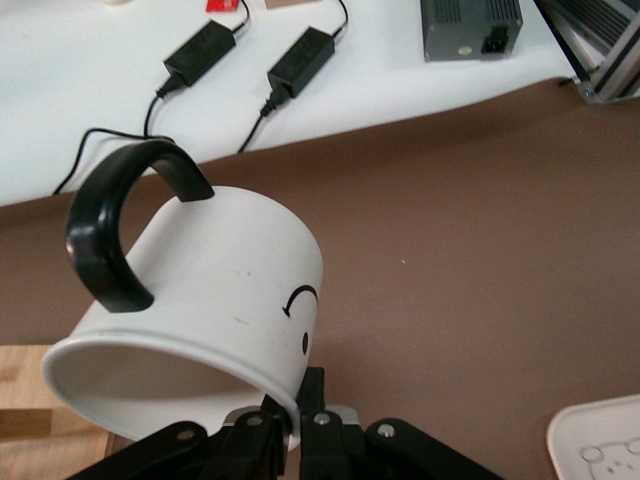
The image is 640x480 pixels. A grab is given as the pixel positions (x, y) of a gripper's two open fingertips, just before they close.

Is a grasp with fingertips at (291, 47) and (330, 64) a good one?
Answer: Yes

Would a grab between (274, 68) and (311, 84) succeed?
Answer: Yes

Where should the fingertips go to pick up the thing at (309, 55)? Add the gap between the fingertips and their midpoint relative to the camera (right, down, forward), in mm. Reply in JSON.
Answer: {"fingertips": [[263, 78], [321, 75]], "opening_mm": 84, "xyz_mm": [-45, -242, 559]}

